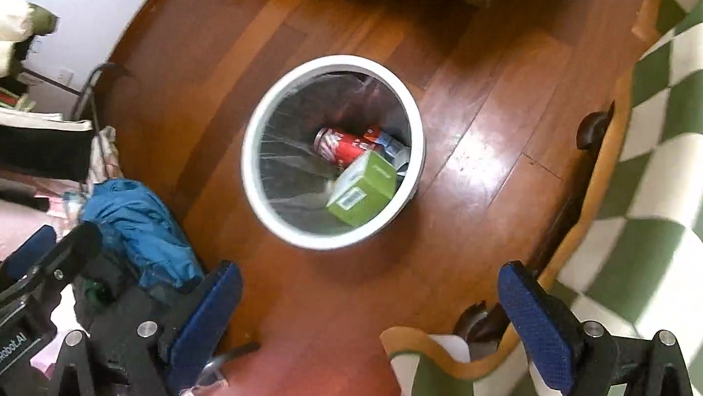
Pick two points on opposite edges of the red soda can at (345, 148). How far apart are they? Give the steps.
True span ≈ 5.8 cm
Edge pixels: (338, 166), (352, 134)
Span in pixels = √((352 − 338)² + (166 − 134)²) = 35 px
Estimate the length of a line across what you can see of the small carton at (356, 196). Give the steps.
True span ≈ 11.0 cm
Edge pixels: (338, 218), (387, 161)
Span in pixels = √((387 − 338)² + (218 − 161)²) = 75 px
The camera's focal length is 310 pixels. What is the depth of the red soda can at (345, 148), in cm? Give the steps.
Distance from the camera = focal length × true span / span in pixels = 310 × 5.8 / 35 = 51.4 cm
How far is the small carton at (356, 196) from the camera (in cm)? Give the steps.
Distance from the camera = focal length × true span / span in pixels = 310 × 11.0 / 75 = 45.5 cm
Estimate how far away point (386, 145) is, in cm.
53.1
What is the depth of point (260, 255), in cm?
67.6
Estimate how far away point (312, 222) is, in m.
0.436
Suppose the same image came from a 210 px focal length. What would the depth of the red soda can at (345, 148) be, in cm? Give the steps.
Distance from the camera = focal length × true span / span in pixels = 210 × 5.8 / 35 = 34.8 cm
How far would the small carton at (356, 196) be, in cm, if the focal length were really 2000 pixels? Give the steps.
Distance from the camera = focal length × true span / span in pixels = 2000 × 11.0 / 75 = 293.3 cm
